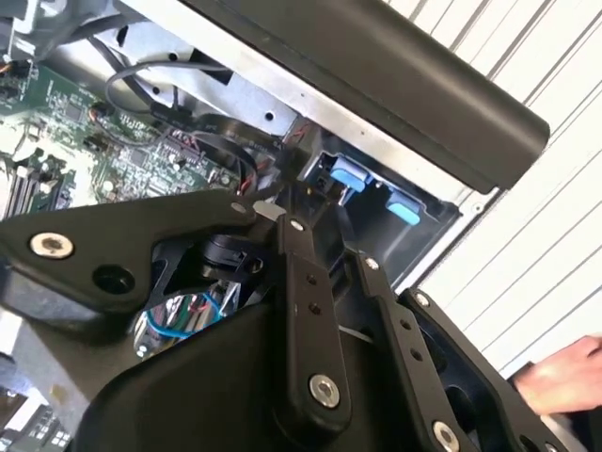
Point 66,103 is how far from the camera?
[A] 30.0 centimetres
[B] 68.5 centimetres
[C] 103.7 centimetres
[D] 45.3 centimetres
A
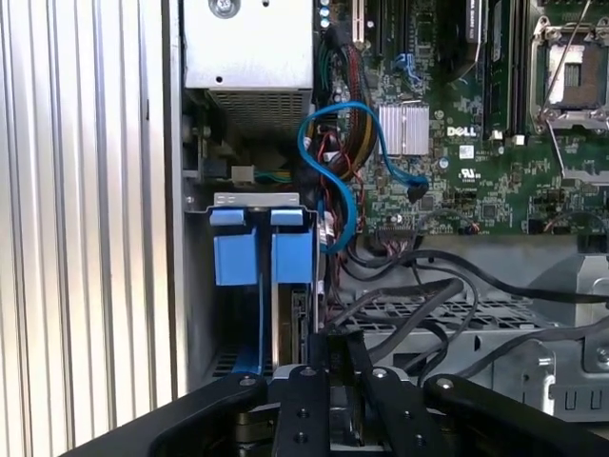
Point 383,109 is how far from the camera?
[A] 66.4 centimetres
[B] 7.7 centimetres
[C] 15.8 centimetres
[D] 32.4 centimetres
D
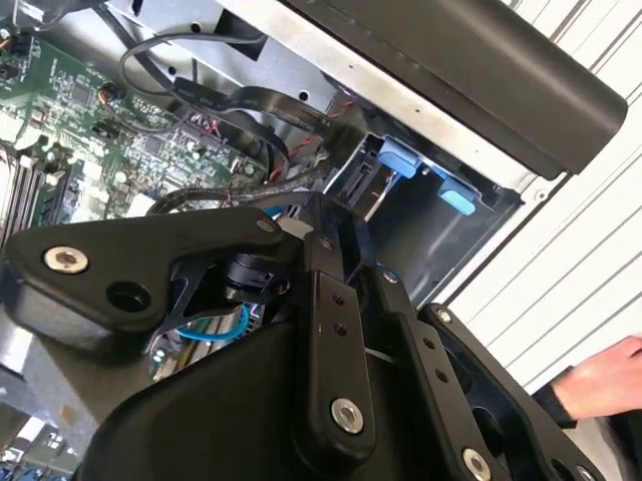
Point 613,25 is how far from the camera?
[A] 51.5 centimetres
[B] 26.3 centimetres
B
